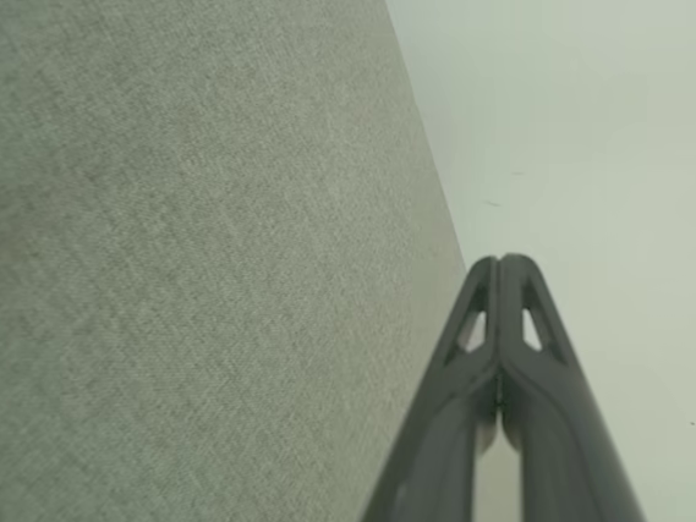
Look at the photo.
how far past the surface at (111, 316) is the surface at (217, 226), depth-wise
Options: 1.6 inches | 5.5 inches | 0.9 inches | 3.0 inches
1.6 inches
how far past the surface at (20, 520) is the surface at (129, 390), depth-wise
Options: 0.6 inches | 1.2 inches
1.2 inches
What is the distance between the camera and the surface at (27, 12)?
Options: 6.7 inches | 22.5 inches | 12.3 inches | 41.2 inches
6.7 inches
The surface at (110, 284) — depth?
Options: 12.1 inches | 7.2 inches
7.2 inches
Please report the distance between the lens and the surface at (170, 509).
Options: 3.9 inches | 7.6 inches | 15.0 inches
7.6 inches
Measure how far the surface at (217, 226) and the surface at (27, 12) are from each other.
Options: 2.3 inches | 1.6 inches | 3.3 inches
3.3 inches
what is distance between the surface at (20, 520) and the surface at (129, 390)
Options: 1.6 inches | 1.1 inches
1.6 inches
